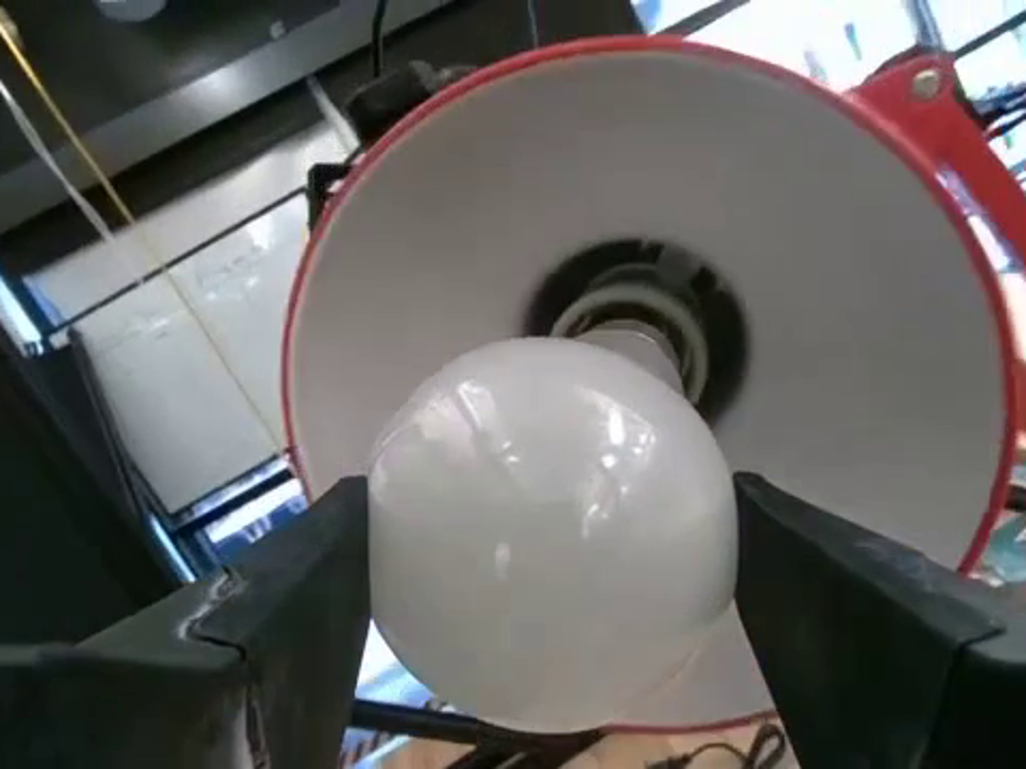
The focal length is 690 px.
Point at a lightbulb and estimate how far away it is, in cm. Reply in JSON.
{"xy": [554, 520], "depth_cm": 9.2}
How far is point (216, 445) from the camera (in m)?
3.024
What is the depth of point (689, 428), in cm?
10.0
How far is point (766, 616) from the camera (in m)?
0.090
